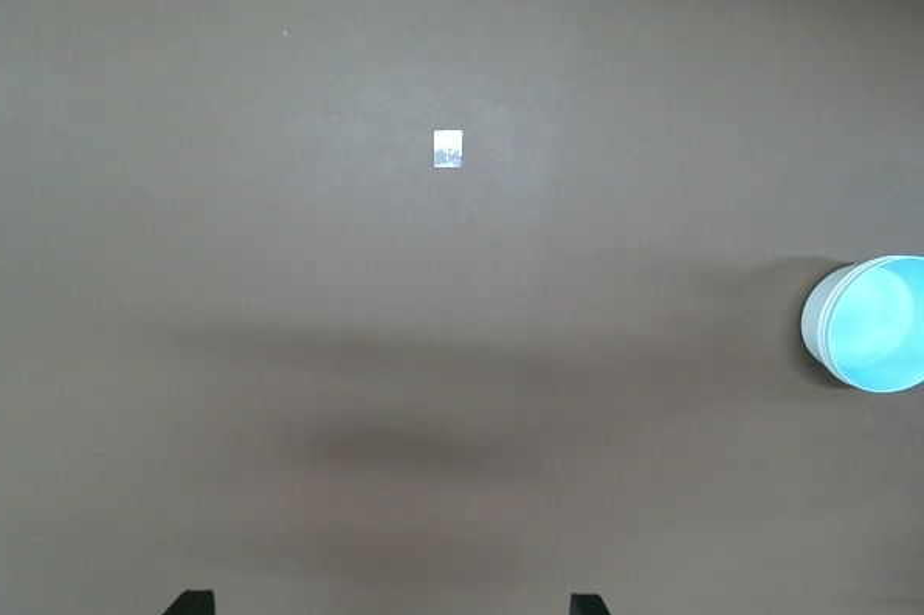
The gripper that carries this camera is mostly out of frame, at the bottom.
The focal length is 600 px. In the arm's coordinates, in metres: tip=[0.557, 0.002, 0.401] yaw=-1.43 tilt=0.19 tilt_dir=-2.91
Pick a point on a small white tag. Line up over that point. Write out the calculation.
Small white tag: at (448, 149)
Going straight down, the gripper lands at: (412, 322)
Offset right in the image ≈ 0.037 m
Offset up in the image ≈ 0.151 m
Image right, in the arm's axes = (cos(yaw), sin(yaw)) = (cos(-1.43), sin(-1.43)) = (0.140, -0.990)
Image up, in the arm's axes = (-sin(yaw), cos(yaw)) = (0.990, 0.140)
Move = offset right · image right + offset up · image up = 0.037 · (0.140, -0.990) + 0.151 · (0.990, 0.140) = (0.155, -0.015) m
New position = tip + move = (0.557, 0.002) + (0.155, -0.015) = (0.712, -0.013) m
Distance to move = √(0.155² + (-0.015)²) = 0.156 m
Lined up to begin with (within 0.02 m)? 0.156 ≥ 0.02, so no
